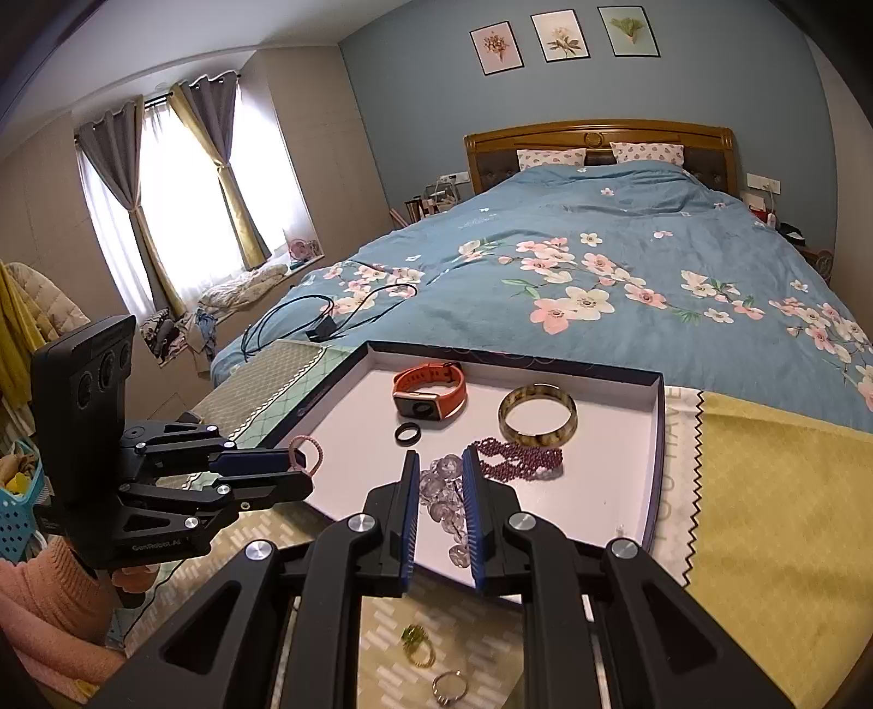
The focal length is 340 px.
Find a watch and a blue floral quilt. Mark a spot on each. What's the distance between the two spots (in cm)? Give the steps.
Watch: at (413, 404), depth ≈ 27.9 cm
Blue floral quilt: at (626, 264), depth ≈ 63.9 cm
Difference in the image plane ≈ 52.2 cm
Depth difference = 63.9 - 27.9 = 36.0 cm
Total distance = √(difference in the image plane² + depth difference²) = √(52.2² + 36.0²) = 63.4 cm
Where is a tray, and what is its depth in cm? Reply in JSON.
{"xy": [607, 491], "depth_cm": 18.8}
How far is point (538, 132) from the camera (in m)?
1.63
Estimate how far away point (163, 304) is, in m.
1.67
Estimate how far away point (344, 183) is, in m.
2.30
